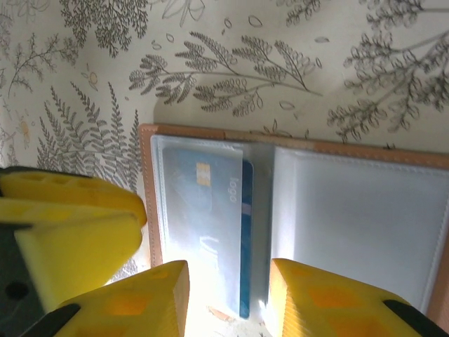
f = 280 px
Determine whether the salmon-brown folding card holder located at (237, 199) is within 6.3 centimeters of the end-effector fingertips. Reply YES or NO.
YES
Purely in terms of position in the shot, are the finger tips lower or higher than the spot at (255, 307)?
higher
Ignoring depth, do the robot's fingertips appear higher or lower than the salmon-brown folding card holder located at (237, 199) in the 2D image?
lower
